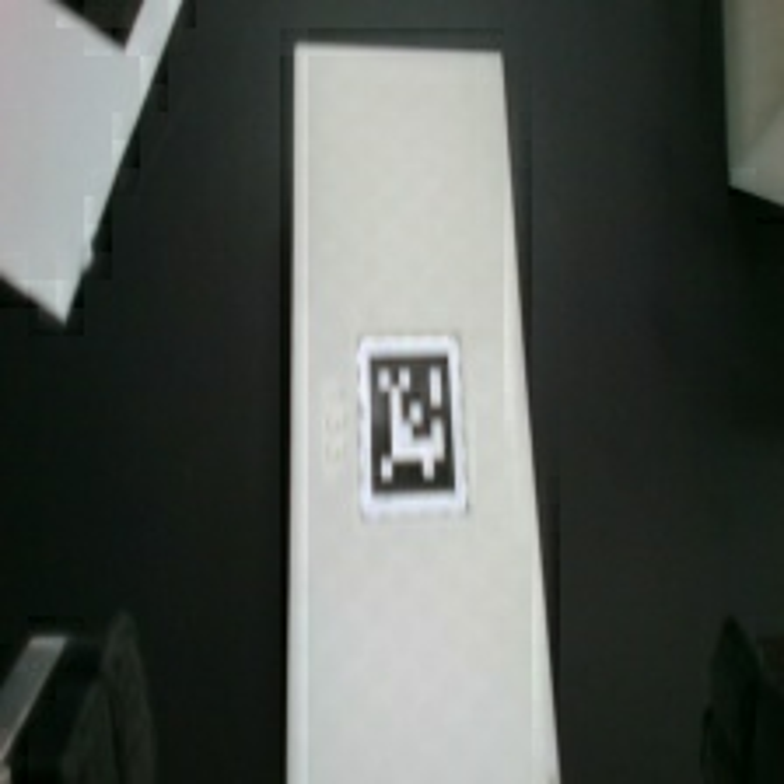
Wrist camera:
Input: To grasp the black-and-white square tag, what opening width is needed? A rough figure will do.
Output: 0.02 m
